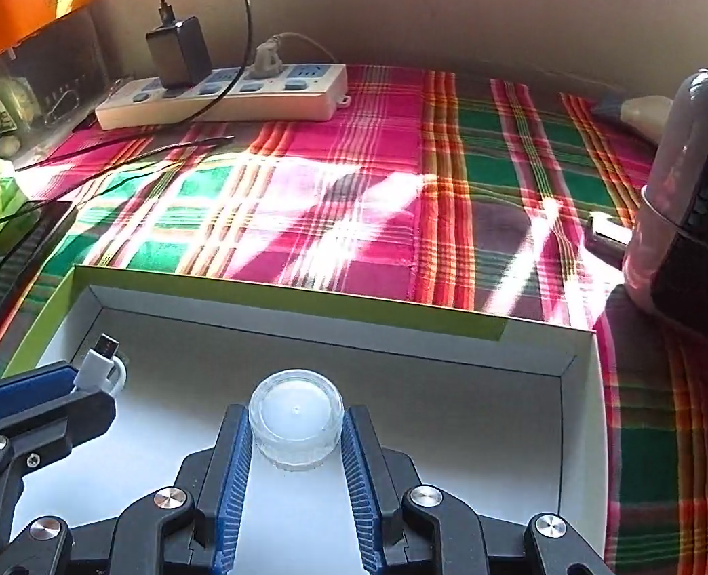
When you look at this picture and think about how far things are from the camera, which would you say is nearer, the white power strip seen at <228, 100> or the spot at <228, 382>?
Should be the spot at <228, 382>.
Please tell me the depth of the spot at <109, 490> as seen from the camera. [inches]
5.4 in.
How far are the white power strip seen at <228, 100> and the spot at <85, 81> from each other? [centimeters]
Around 29.2 cm, point to point.
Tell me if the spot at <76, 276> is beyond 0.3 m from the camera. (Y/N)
N
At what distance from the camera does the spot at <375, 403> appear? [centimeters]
Its depth is about 16.3 cm.
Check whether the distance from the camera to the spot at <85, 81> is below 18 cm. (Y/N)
N
